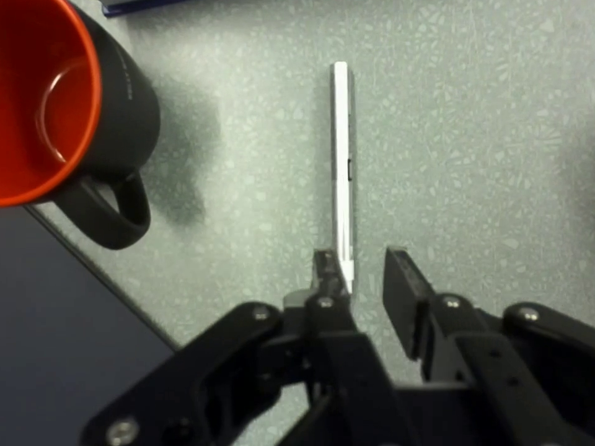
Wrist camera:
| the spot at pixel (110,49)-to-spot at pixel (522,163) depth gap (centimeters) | 6 |
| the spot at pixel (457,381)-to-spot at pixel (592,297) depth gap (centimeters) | 13 |
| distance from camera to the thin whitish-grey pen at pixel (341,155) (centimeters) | 23 |
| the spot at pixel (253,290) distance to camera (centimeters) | 25 |
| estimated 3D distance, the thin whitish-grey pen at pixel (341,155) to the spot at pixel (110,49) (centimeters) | 12 |
